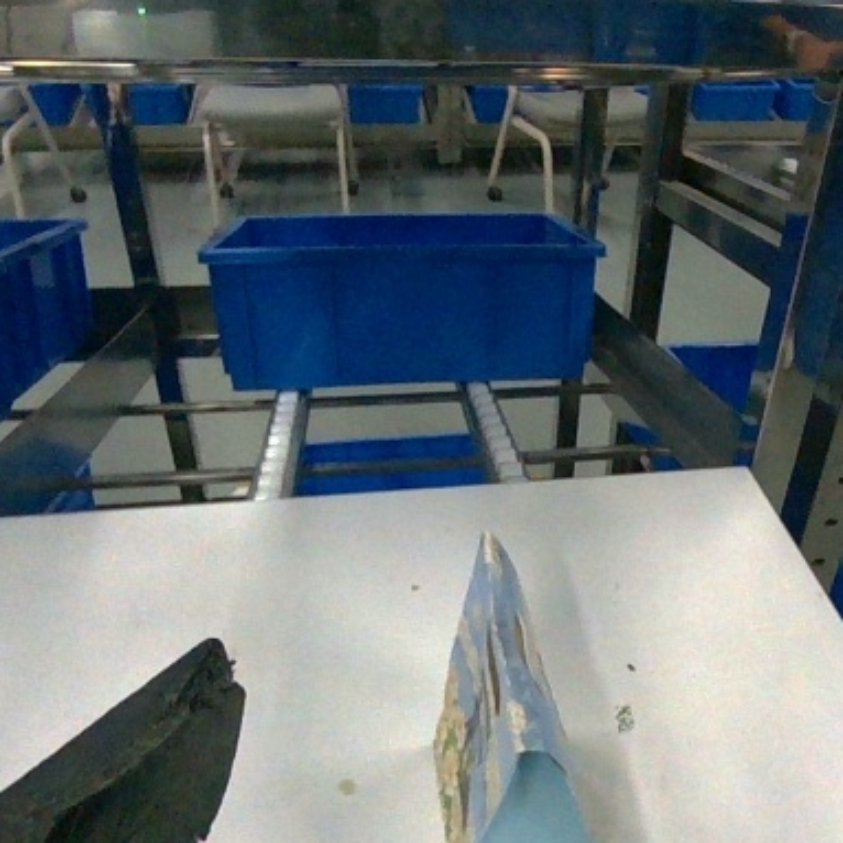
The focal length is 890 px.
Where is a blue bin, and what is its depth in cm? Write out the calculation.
Location: (333, 300)
Opposite edges: (217, 303), (591, 298)
Size in the image = √((591 - 217)² + (303 - 298)²) = 374 px
Real size ≈ 43.4 cm
Depth = focal length · real size / size in the image = 890 · 43.4 / 374 = 103.3 cm
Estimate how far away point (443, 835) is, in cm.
43.6
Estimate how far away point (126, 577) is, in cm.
58.3
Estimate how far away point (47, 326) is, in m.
1.085
